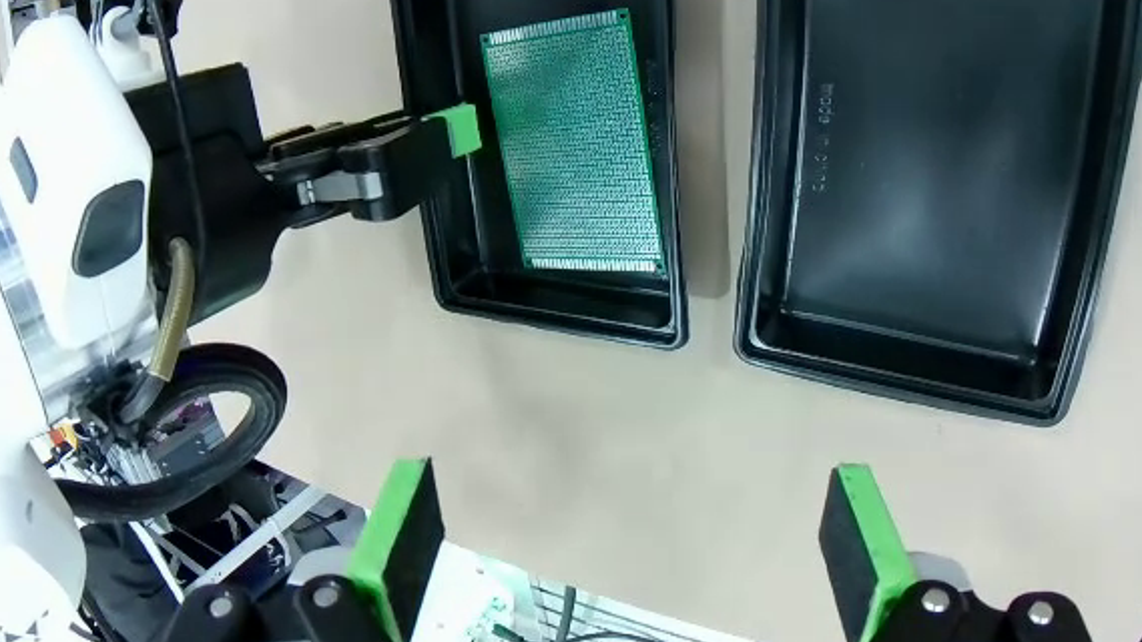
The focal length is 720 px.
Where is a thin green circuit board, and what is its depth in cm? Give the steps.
Position in the image: (560, 77)
Endpoints: (554, 21), (592, 269)
Size in the image = √((592 − 554)² + (269 − 21)²) = 251 px
Actual size ≈ 12.0 cm
Depth = focal length × actual size / size in the image = 720 × 12.0 / 251 = 34.4 cm
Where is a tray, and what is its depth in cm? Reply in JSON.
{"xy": [956, 33], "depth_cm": 23.6}
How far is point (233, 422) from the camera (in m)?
0.61
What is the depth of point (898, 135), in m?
0.26
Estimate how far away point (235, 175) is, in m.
0.22
